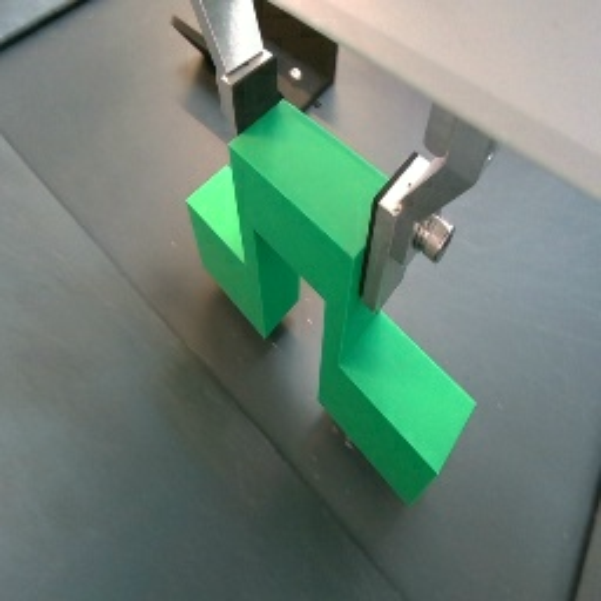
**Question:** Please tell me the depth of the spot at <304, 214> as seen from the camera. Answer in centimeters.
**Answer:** 12.6

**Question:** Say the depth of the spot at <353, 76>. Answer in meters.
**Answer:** 0.349

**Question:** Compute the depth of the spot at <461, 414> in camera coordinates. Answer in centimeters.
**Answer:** 15.3

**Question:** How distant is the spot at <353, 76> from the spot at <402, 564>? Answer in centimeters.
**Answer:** 30.9

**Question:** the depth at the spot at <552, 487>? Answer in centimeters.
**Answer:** 20.0

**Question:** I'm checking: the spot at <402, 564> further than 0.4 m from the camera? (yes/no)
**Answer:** No.

